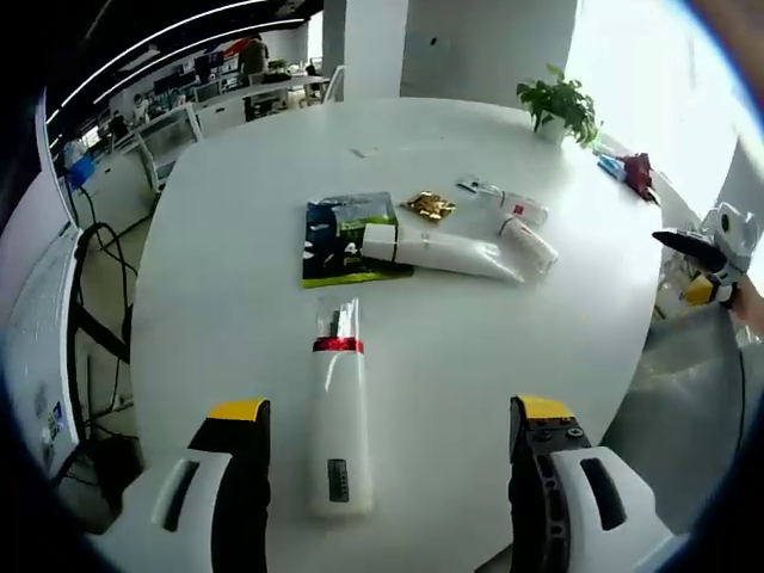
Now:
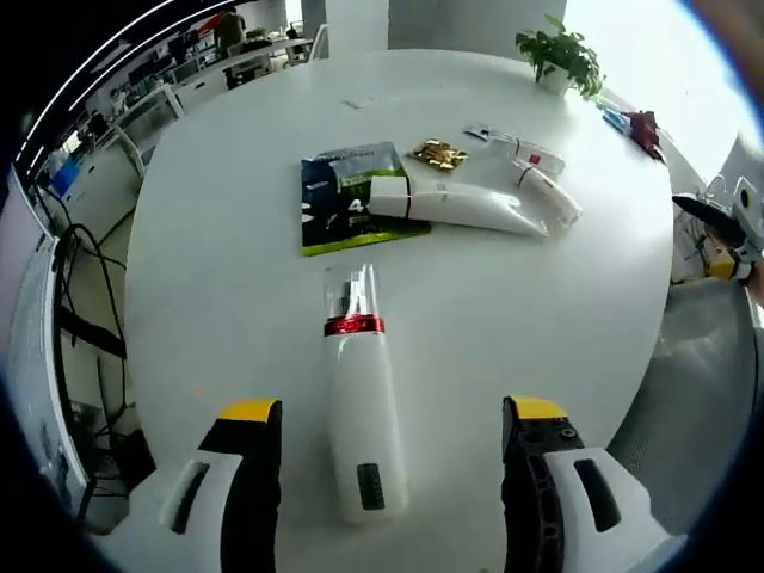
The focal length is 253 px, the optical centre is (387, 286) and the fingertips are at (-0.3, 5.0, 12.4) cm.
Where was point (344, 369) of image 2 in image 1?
[328, 381]
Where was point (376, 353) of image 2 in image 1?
[355, 370]
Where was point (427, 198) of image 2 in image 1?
[411, 246]
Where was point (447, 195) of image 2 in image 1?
[428, 243]
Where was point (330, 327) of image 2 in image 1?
[318, 345]
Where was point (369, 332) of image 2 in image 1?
[351, 351]
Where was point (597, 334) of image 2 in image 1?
[568, 369]
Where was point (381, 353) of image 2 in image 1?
[359, 371]
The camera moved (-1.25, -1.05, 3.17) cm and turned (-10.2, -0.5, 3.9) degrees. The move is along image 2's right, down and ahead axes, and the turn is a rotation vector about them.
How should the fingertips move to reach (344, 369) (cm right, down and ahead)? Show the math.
In image 1: (328, 381)
Lens distortion: too large to triangulate
Estimated depth ~ 13.8 cm
Right of the camera ~ -2.5 cm
Down from the camera ~ 4.8 cm
Offset = (right, down, depth) - fingertips = (-2.5, 4.8, 13.8) - (-0.3, 5.0, 12.4) = (-2.2, -0.2, 1.4) cm
Between the fingers? maybe
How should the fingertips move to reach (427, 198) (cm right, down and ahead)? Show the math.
In image 1: (411, 246)
Lens distortion: too large to triangulate
Estimated depth ~ 21.1 cm
Right of the camera ~ 3.6 cm
Down from the camera ~ -7.7 cm
Offset = (right, down, depth) - fingertips = (3.6, -7.7, 21.1) - (-0.3, 5.0, 12.4) = (3.9, -12.7, 8.7) cm
Between the fingers? no
